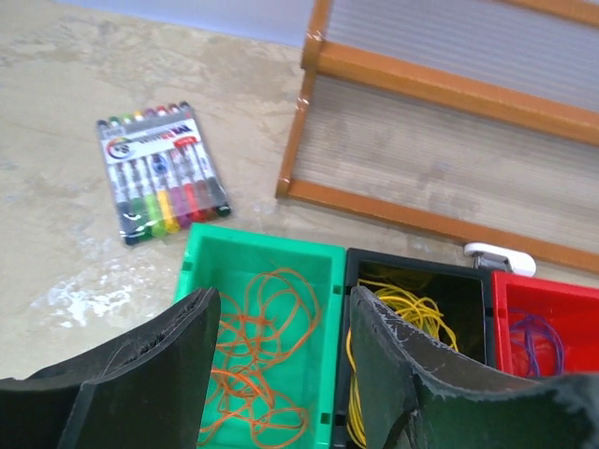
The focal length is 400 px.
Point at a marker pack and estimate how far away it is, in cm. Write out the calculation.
Position in the image: (168, 191)
Edges: (110, 184), (208, 155)
Size in pixels = sqrt((208 - 110)**2 + (184 - 155)**2) = 102 px
Actual size ~ 9.7 cm
Depth = focal length * actual size / size in pixels = 400 * 9.7 / 102 = 38.0 cm
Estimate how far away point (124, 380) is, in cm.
6.9
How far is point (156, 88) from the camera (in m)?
0.445
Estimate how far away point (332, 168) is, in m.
0.433
